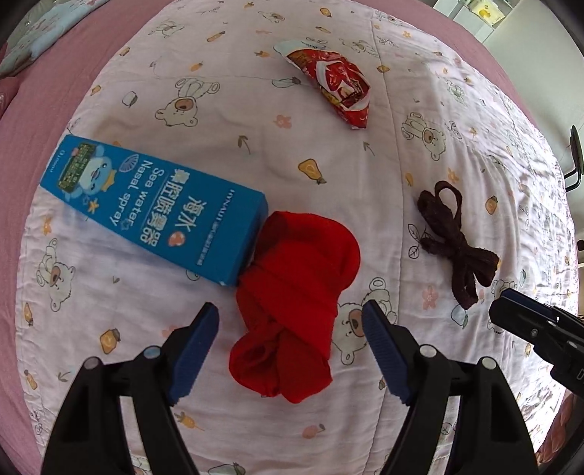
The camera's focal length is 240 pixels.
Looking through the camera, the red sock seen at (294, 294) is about 10.0 cm away.
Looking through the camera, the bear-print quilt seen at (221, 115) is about 16.0 cm away.
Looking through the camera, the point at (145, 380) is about 5.3 cm away.
